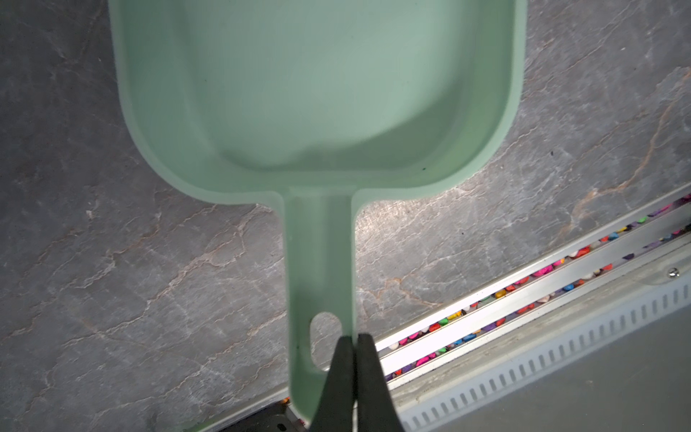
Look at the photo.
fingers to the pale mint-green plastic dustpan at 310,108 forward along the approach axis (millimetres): 84
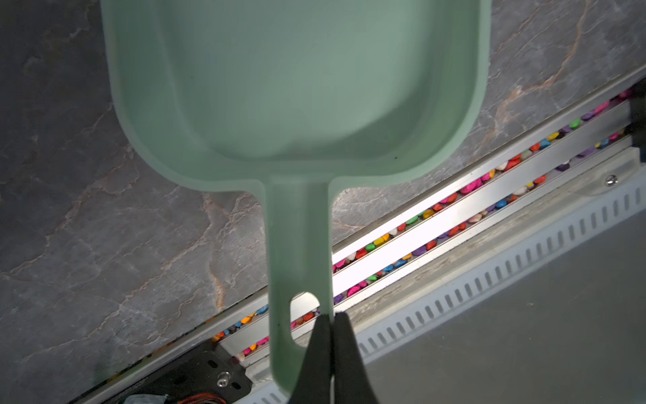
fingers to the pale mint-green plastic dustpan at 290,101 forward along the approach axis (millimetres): 64
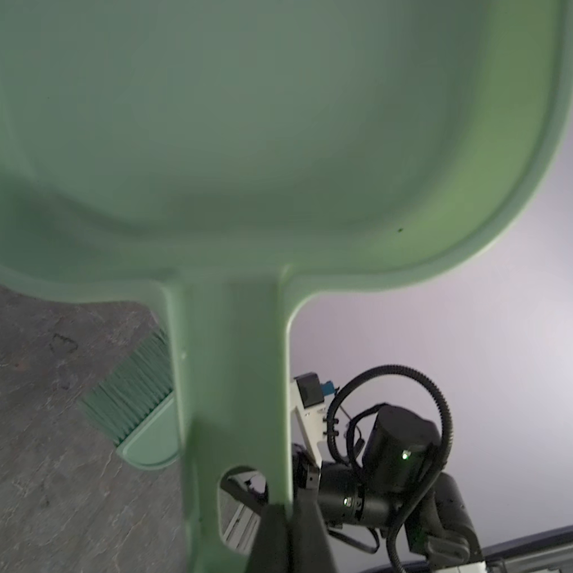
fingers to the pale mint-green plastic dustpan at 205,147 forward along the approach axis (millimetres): 57
